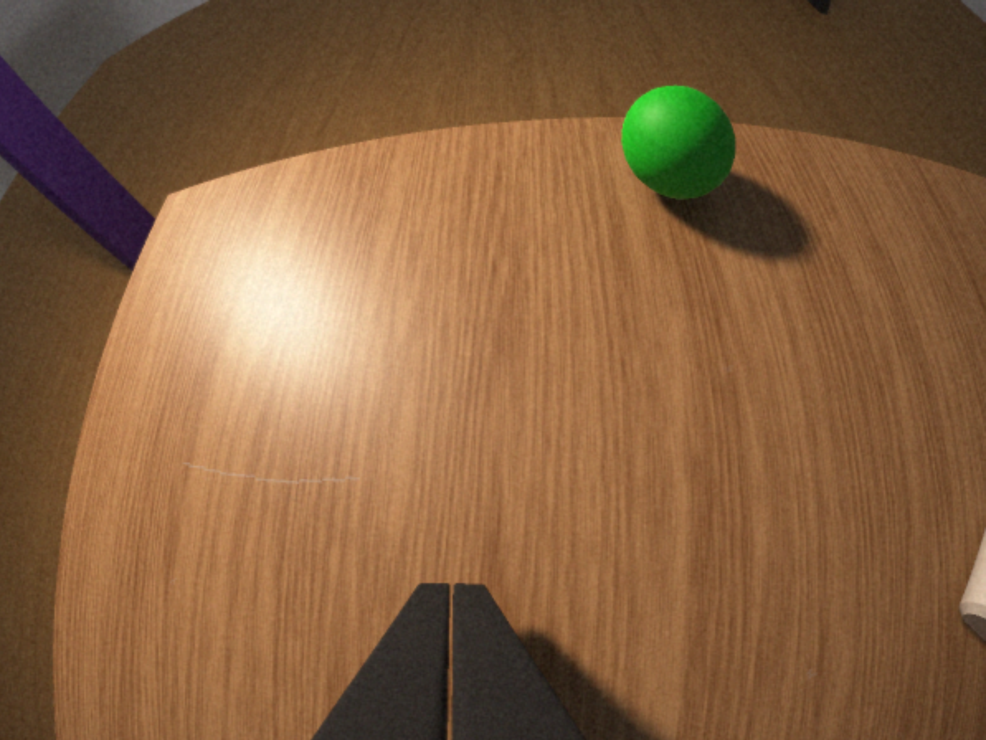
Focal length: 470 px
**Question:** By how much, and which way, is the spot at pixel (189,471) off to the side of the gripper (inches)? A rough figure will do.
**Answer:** About 4 in left, I think.

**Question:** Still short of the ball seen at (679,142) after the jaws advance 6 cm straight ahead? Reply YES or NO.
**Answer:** NO

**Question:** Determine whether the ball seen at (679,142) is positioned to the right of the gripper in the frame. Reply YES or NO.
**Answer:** YES

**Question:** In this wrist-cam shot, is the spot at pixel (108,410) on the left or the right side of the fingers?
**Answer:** Left, no doubt.

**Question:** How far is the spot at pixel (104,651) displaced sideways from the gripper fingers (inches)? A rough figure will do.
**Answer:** My estimate is 5 in left.

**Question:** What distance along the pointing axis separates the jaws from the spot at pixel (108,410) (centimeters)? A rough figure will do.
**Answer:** 7 cm along the approach axis.

